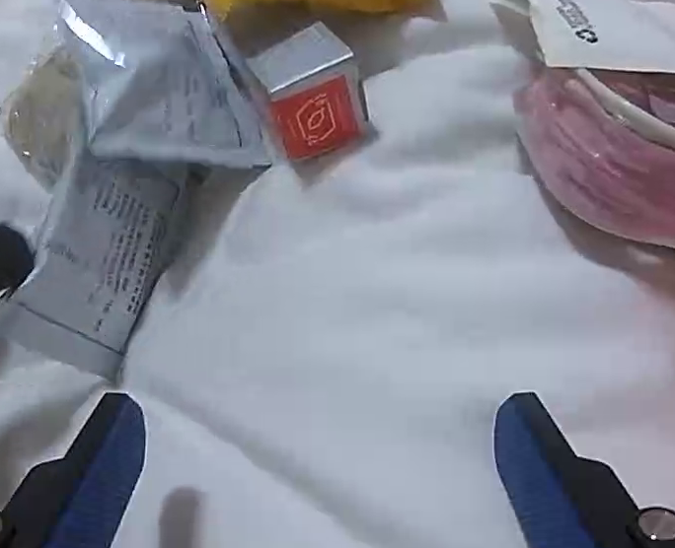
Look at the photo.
The depth of pixel (245,383) is 149 mm.
The estimated depth of pixel (612,275) from the camera is 142 mm.
From the viewpoint of this photo, pixel (56,230) is 169 mm away.
How much farther pixel (68,229) is than pixel (668,324) from the camera: 36 mm.
The range from the camera to pixel (668,431) is 120 mm.
